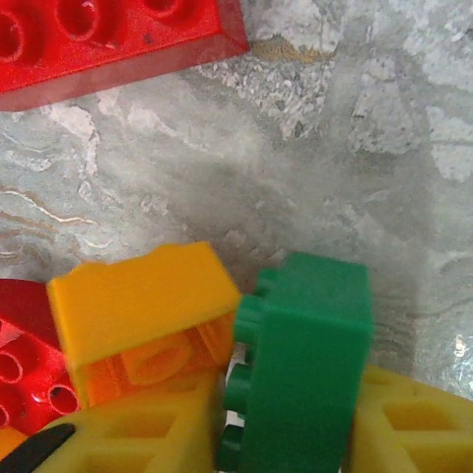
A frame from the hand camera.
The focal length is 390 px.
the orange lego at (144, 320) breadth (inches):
1.3
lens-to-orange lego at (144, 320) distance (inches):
2.8
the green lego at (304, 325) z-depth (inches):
2.5
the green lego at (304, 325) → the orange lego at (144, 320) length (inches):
1.2
